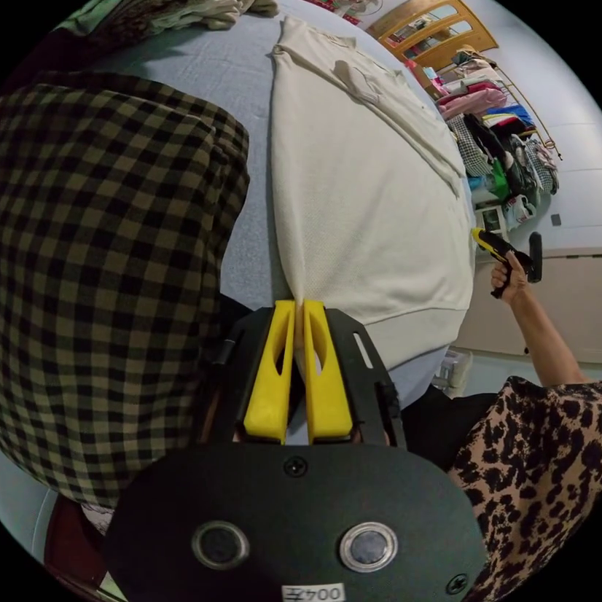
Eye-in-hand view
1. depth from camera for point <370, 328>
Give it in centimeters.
~23.4 centimeters
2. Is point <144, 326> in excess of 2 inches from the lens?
yes
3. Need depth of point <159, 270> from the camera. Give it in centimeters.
~8.0 centimeters
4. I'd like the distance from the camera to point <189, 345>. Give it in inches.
~3.8 inches
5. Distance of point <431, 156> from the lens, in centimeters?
~35.6 centimeters
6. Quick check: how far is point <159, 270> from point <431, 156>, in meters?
~0.565 meters
